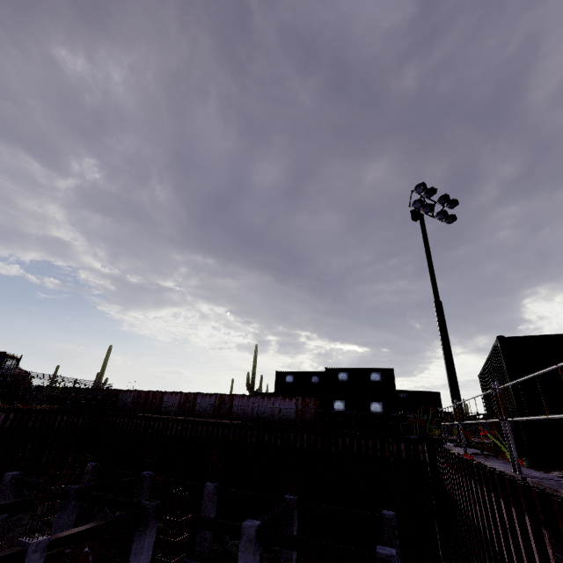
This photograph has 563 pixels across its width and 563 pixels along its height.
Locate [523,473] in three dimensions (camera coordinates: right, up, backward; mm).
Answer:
(3878, -3075, -4504)

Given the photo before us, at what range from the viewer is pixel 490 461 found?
241 inches

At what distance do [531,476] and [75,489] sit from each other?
61.8ft

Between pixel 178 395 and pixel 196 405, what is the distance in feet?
8.19

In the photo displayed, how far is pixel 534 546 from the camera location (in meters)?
3.43

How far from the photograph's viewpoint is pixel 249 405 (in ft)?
82.5

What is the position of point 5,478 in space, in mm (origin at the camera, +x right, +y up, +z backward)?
(-15453, -11066, -15773)

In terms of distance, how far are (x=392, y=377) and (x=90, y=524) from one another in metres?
21.9

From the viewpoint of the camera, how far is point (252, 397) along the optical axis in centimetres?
2542

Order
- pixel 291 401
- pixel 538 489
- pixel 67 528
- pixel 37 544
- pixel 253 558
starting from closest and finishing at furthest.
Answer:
pixel 538 489 < pixel 37 544 < pixel 253 558 < pixel 67 528 < pixel 291 401

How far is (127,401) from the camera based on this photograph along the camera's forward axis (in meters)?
29.8

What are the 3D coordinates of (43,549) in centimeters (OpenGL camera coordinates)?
(-723, -814, -855)

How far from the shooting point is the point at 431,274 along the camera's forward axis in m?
13.3

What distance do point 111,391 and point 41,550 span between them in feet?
84.3

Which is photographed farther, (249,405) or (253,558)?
(249,405)

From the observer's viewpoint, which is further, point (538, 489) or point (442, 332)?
point (442, 332)

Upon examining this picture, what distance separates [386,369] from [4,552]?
2417 cm

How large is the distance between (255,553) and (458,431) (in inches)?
350

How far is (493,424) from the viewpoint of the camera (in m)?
6.88

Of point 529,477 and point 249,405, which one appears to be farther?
point 249,405

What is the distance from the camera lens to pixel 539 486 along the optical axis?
3498 millimetres

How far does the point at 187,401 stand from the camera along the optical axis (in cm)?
2742

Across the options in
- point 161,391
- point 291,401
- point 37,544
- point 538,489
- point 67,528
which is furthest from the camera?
point 161,391
